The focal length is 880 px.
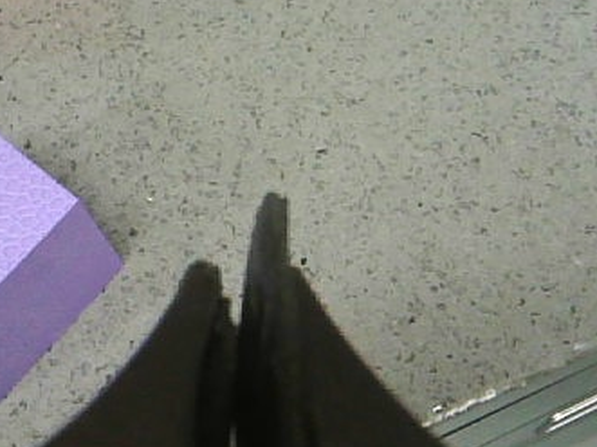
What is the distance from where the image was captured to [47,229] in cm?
24.6

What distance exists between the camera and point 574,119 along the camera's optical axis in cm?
31.7

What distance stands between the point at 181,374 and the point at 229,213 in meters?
0.220

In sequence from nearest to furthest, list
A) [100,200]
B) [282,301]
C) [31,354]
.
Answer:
[282,301] → [31,354] → [100,200]

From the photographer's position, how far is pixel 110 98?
1.075 feet

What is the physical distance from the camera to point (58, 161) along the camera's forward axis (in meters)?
0.319

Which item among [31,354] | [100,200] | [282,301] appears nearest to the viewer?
[282,301]

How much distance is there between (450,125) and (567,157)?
1.62 inches

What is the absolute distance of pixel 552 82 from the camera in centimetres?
32.3

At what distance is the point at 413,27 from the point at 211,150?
3.57 inches

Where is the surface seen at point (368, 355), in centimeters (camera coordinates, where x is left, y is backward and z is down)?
(-2.2, -29.0, 4.2)

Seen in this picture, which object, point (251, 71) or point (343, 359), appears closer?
point (343, 359)

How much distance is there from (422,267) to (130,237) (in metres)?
0.100

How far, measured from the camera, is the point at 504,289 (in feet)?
0.974

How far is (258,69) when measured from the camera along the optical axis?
1.082 ft

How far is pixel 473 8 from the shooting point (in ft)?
1.100

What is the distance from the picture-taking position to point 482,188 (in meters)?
0.310

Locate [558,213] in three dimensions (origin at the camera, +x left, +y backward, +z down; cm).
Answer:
(-8.7, -30.5, -0.4)

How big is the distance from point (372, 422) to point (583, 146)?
9.96 inches

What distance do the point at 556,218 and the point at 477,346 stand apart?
0.172ft

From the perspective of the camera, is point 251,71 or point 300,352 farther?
point 251,71

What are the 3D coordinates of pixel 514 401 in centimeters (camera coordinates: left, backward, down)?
(-6.6, -28.6, 5.4)

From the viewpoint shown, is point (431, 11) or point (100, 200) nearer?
point (100, 200)
